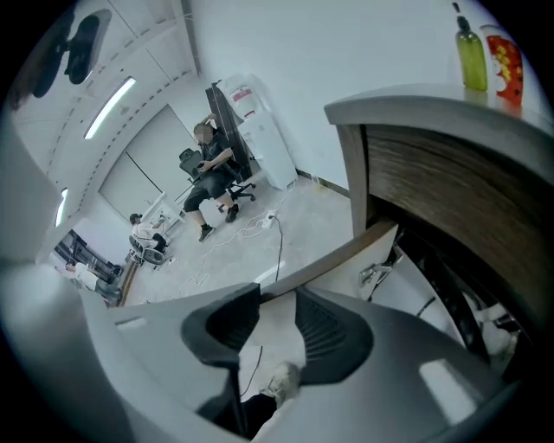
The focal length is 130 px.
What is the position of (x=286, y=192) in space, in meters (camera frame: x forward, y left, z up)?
(1.459, -0.101, 0.319)

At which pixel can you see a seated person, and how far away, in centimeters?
(212, 174), 131.5 centimeters

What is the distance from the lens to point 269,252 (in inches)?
39.69

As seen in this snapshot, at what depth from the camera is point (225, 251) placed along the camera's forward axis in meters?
1.248

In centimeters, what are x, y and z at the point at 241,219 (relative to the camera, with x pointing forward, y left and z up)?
(150.4, 42.6, 1.3)

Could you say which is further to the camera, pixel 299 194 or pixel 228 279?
pixel 299 194

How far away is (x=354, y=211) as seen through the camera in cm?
11.9

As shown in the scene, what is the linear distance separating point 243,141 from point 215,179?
48.34 inches

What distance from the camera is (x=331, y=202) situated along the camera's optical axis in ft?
3.497

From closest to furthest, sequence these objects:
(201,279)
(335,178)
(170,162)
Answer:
(335,178) → (201,279) → (170,162)

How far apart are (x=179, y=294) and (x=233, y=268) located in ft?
2.602

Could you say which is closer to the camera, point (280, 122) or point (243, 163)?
point (280, 122)

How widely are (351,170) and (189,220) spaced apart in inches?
117.15

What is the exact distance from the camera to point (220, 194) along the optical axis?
1343mm

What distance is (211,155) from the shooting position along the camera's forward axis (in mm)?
1303

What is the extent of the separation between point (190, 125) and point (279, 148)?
2933 mm

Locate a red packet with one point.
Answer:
(502, 61)

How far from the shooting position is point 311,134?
0.865m

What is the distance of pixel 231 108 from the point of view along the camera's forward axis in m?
1.644

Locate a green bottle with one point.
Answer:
(472,56)
